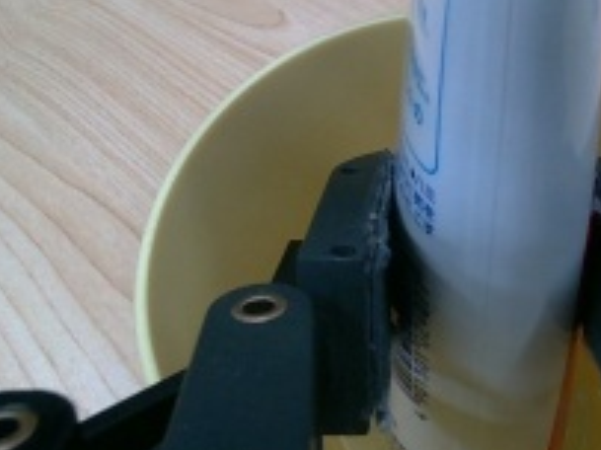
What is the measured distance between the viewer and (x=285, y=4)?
26.4cm

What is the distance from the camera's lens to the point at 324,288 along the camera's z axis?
7.6 cm

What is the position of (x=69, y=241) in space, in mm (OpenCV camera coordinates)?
(-73, 5, 228)

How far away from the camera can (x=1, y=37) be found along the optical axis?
11.31 inches

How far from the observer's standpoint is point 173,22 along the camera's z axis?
271 millimetres

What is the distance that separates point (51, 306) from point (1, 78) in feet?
0.354

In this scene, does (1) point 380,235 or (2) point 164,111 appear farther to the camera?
(2) point 164,111

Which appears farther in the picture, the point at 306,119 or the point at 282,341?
the point at 306,119

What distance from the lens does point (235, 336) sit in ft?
0.227

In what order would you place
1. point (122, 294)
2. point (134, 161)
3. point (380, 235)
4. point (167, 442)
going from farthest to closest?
1. point (134, 161)
2. point (122, 294)
3. point (380, 235)
4. point (167, 442)

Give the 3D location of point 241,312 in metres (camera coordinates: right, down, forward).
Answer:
(-0.006, 0.009, 0.074)

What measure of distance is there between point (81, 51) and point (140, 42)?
23mm

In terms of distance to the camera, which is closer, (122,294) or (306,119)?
(306,119)

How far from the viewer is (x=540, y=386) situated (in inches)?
3.17

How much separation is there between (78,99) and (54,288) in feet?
0.256

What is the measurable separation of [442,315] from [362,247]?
0.51 inches

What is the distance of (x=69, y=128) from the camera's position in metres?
0.253

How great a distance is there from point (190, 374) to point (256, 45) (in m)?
0.209

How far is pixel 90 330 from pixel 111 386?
20 millimetres

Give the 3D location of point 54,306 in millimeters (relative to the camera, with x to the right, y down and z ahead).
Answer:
(-73, 24, 217)

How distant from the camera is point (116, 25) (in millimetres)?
277

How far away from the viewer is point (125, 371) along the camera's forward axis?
200 millimetres

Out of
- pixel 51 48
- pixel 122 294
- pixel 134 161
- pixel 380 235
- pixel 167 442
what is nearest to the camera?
pixel 167 442
